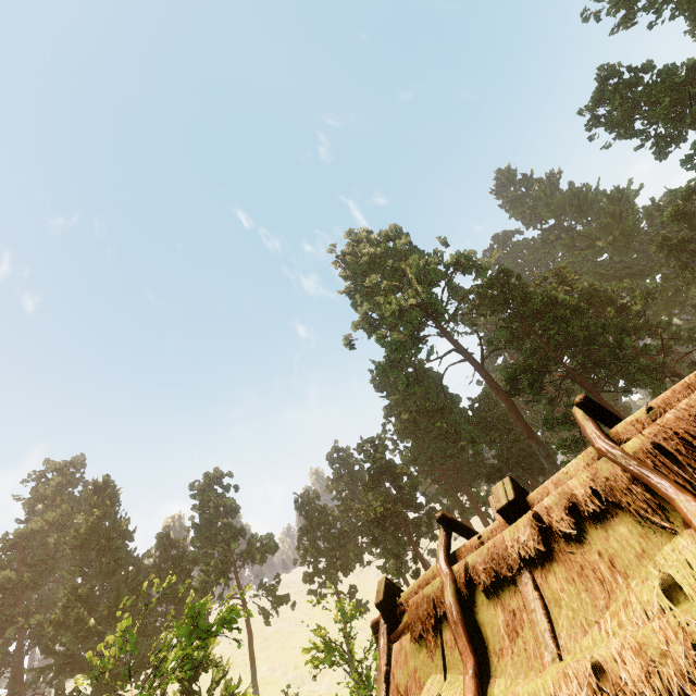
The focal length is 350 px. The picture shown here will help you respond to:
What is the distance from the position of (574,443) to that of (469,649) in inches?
1208

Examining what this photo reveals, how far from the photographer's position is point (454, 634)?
9.68 feet

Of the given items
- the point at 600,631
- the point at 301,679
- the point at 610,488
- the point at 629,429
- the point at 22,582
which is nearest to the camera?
the point at 600,631

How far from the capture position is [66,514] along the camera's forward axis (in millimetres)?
46562

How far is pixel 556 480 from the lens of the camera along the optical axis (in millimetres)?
3229

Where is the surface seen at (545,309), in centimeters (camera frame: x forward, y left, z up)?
(3312, -1879, 367)

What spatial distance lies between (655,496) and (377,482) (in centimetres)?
4056

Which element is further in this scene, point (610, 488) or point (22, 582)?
point (22, 582)

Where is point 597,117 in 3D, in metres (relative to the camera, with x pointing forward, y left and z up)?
(37.41, -26.83, 24.72)

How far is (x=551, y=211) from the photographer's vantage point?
66375mm

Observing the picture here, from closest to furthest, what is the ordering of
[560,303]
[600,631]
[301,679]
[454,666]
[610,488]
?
[600,631], [610,488], [454,666], [560,303], [301,679]

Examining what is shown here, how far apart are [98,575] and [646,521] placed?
164 ft

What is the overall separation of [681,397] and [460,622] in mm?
2558

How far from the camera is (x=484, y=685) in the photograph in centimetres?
268

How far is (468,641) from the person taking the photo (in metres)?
2.86

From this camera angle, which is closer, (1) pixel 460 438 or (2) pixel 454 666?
(2) pixel 454 666

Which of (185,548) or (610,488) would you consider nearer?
(610,488)

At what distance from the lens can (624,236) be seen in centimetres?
5775

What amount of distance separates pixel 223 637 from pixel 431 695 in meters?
93.4

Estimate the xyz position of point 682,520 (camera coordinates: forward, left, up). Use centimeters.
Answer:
(228, -219, -113)

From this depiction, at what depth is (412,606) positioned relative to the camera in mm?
3791

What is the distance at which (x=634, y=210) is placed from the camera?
5622cm

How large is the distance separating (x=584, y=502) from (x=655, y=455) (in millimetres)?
629
